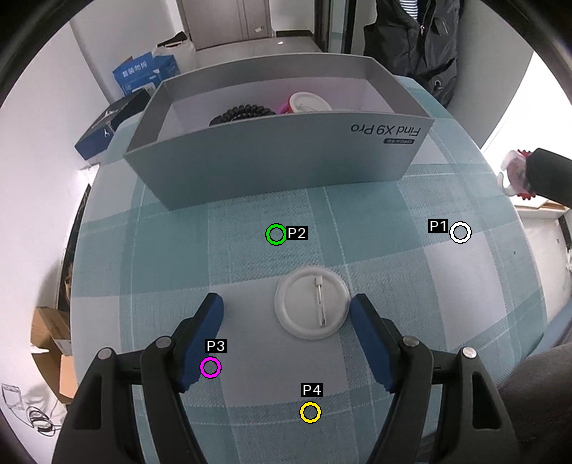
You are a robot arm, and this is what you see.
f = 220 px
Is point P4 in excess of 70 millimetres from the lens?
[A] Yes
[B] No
A
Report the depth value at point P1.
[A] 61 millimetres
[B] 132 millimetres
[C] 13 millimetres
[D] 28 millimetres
B
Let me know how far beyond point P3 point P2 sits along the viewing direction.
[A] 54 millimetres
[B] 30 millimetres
B
